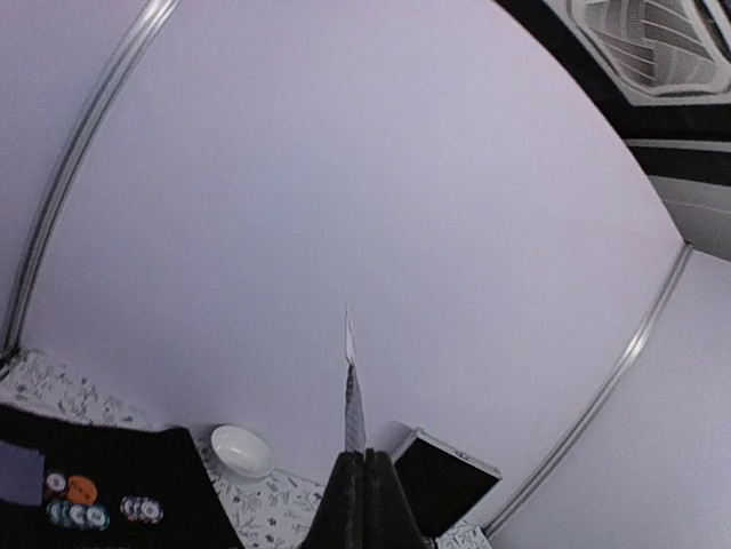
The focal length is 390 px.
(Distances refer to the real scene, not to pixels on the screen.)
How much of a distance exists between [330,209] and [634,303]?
0.766 meters

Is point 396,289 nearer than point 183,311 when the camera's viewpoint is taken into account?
No

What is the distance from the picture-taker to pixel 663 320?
78.1 centimetres

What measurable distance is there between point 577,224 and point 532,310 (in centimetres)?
19.6

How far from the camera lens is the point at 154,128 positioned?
0.498 metres

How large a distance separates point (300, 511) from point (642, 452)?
2.459 ft

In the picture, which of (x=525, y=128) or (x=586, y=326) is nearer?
(x=525, y=128)

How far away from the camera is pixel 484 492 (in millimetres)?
646

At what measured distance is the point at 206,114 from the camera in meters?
0.513

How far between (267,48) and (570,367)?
878mm

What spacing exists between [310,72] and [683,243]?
1.007m

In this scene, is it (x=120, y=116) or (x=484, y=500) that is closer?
(x=120, y=116)

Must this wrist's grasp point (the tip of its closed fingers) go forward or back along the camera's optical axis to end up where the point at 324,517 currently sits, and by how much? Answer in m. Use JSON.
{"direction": "back", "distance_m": 0.030}

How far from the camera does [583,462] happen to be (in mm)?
781

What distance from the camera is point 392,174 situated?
598 millimetres

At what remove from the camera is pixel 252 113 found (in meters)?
0.529

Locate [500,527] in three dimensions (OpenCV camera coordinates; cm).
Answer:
(37.5, 69.9, 85.4)

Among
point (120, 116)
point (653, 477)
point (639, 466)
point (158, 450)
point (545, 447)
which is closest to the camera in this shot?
point (120, 116)

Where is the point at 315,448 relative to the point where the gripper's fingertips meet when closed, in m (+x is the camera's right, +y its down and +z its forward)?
(-0.090, 0.291, 0.597)

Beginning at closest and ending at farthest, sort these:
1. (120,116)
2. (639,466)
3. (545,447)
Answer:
(120,116) → (639,466) → (545,447)

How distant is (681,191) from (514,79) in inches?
94.89

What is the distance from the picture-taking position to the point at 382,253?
626 mm

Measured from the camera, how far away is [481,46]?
57.2 cm

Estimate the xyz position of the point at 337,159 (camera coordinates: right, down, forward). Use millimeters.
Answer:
(-38, -167, 574)

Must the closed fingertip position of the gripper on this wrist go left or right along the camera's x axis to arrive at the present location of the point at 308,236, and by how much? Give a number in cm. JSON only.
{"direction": "left", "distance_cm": 8.3}

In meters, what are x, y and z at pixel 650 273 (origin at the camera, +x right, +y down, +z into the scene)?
(0.717, 0.010, 0.790)

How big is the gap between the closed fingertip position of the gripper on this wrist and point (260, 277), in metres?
0.524
